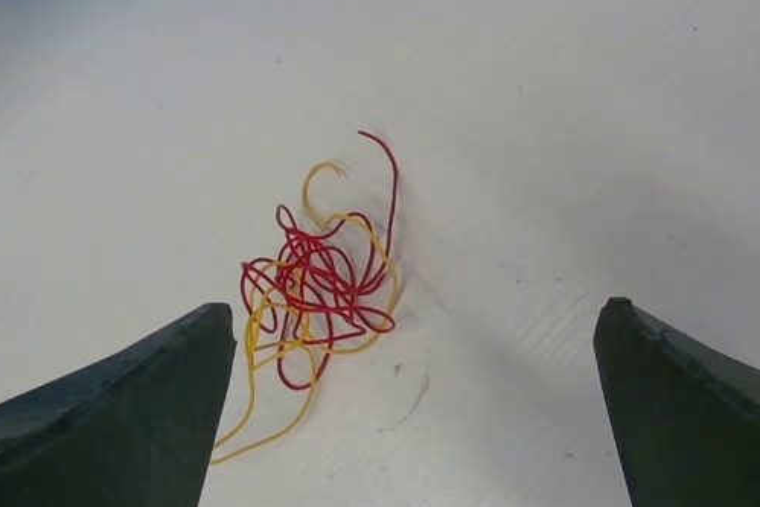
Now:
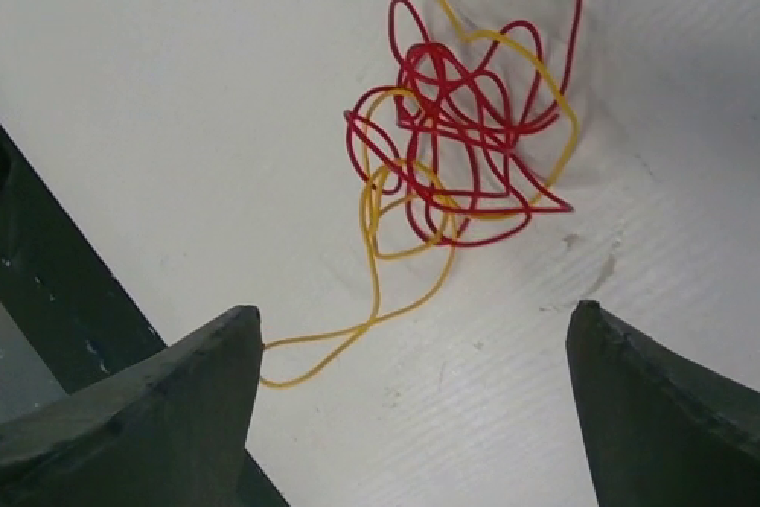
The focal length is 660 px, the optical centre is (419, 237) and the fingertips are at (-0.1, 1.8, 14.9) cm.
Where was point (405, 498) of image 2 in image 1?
out of view
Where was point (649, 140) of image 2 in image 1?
[445, 291]
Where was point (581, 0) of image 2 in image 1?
[394, 203]
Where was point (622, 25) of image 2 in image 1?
[420, 219]
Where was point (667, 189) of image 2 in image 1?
[460, 325]
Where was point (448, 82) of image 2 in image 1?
[313, 250]
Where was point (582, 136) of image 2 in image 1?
[402, 289]
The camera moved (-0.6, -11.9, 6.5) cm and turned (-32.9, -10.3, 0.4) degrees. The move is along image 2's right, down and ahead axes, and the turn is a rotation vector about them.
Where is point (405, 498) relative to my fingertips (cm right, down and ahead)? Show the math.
Match in image 1: out of view, so can't triangulate
Depth by eye: about 31.1 cm
Right of the camera = (x - centre x) * depth / focal length = (405 - 419) * 31.1 / 660 = -0.7 cm
Down from the camera = (y - centre y) * depth / focal length = (498 - 237) * 31.1 / 660 = 12.3 cm
Offset = (right, down, depth) - fingertips = (-0.7, 12.3, 31.1) - (-0.1, 1.8, 14.9) = (-0.6, 10.5, 16.2) cm
Would the fingertips close on that exact spot? no
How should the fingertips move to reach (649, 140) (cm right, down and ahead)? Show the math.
Match in image 1: (445, 291)
Lens distortion: small
Without the rotation = (445, 291) rotated by (32.9, 10.3, -0.4) degrees = (580, -123)
Shift in y = -123 - 140 = -263 px
Pixels from centre = -123 - 237 = -360 px
Depth = (focal length * move down - pixels from centre * move ahead) / shift = (660 * (-11.9) - (-360) * 6.5) / (-263) = (-7854 - (-2340)) / (-263) = -5514 / (-263) = 21.0 cm
Right of the camera = (x - centre x) * depth / focal length = (649 - 419) * 21.0 / 660 = 7.3 cm
Down from the camera = (y - centre y) * depth / focal length = (140 - 237) * 21.0 / 660 = -3.1 cm
Offset = (right, down, depth) - fingertips = (7.3, -3.1, 21.0) - (-0.1, 1.8, 14.9) = (7.4, -4.9, 6.1) cm
Would the fingertips close on that exact spot? no
